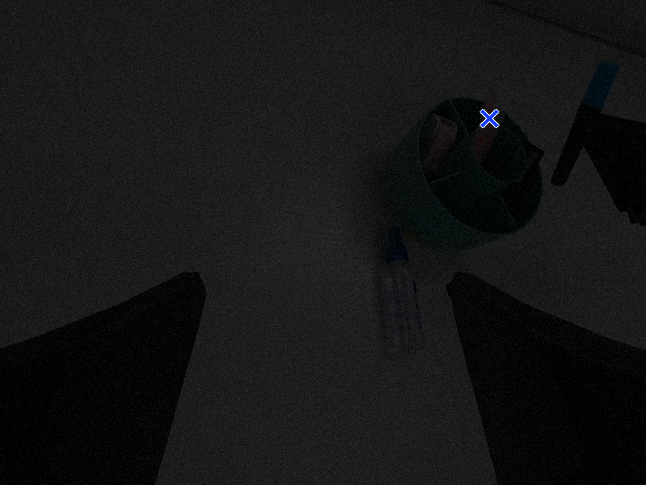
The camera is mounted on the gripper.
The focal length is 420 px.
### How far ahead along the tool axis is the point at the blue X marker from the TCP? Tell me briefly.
0.231 m ahead.

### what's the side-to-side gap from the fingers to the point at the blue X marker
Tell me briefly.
Approximately 0.137 m to the right.

